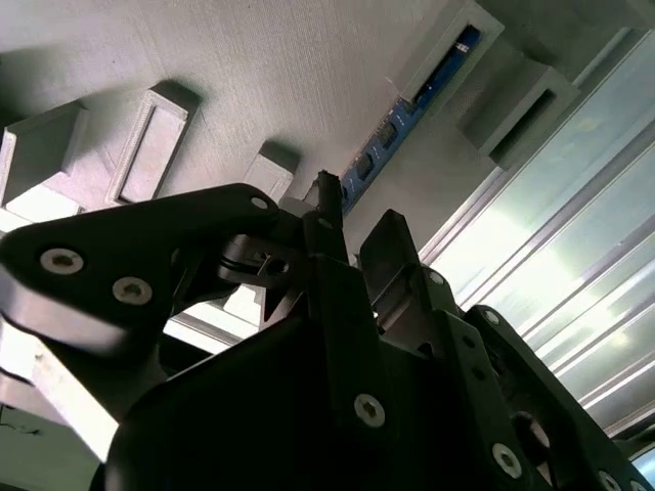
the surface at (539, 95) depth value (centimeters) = 13.6
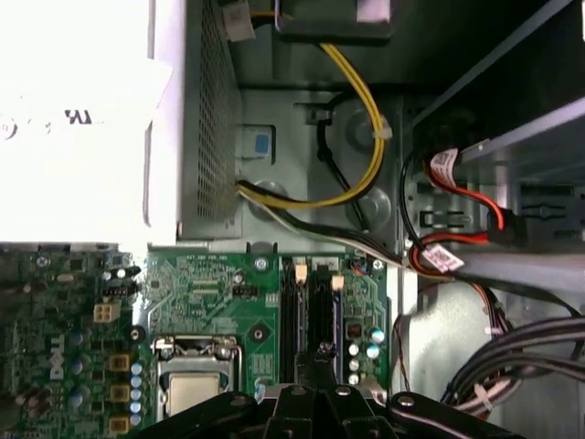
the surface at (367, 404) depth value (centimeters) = 10.0
